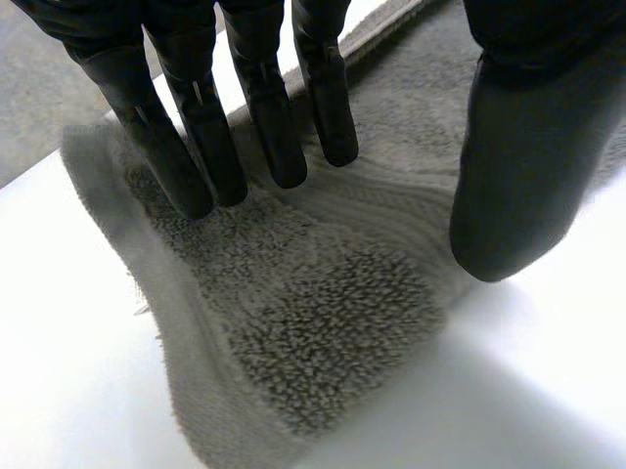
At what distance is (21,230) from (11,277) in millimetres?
79

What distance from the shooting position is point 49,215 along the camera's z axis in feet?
1.08

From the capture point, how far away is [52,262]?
262mm

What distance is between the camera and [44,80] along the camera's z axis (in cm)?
47.3

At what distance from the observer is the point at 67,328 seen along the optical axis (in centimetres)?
20.0

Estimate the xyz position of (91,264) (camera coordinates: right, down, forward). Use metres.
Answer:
(-0.137, 0.016, 0.234)

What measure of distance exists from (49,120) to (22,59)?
7.3cm

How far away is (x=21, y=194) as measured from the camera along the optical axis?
422 millimetres

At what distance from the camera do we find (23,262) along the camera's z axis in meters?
0.29

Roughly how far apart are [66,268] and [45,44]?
36.9 centimetres

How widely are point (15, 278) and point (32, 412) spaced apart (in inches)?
5.85

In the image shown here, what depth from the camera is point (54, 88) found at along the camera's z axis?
18.95 inches

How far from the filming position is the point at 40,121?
48.8cm

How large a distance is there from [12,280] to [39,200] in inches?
5.27

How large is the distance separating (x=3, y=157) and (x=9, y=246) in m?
0.24

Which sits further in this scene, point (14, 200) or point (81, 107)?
point (81, 107)

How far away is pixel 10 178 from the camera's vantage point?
497mm

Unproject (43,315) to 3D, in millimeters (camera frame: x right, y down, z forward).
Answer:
(-157, 45, 220)

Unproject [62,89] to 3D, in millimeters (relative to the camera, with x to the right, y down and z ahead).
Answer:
(-322, -190, 486)
